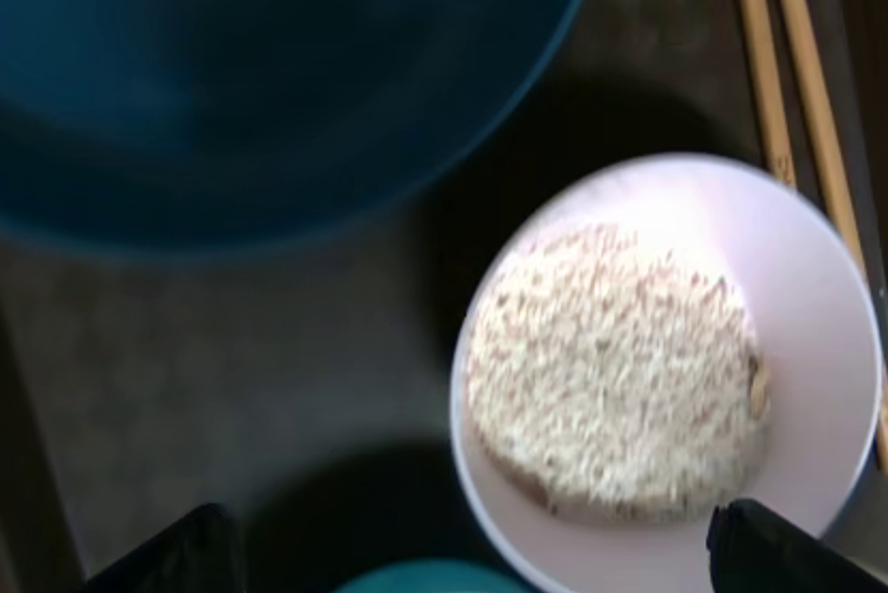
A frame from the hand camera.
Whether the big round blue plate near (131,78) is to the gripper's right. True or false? false
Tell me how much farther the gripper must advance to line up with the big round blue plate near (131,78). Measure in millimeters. Approximately 127 millimeters.
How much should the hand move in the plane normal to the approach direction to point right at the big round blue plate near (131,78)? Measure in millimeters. Left by 94 millimeters and up by 41 millimeters.
